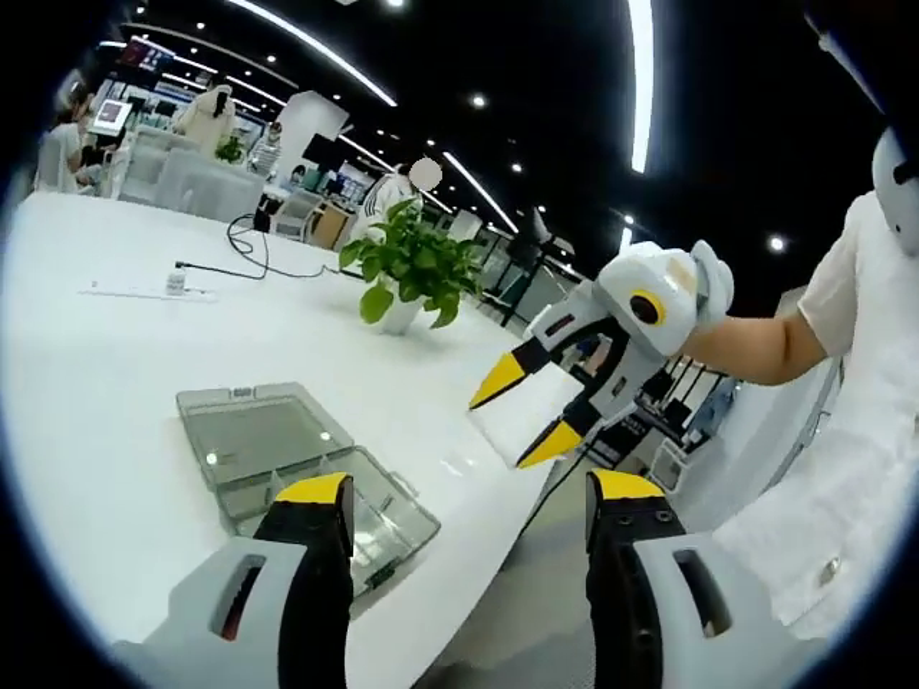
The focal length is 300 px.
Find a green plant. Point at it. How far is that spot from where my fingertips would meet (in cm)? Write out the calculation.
Where the fingertips would meet: at (475, 484), depth: about 11.6 cm
Green plant: at (428, 264), depth: about 65.4 cm
Forward = object depth - fingertip depth = 65.4 - 11.6 = 53.8 cm
Right of the fingertips: about -8.9 cm
Down from the fingertips: about -23.3 cm
Total distance = sqrt(forward^2 + right^2 + down^2) = sqrt(53.8^2 + (-8.9)^2 + (-23.3)^2) = 59.3 cm
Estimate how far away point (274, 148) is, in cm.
258.8
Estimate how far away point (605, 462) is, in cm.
273.0
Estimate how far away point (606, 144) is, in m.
2.645
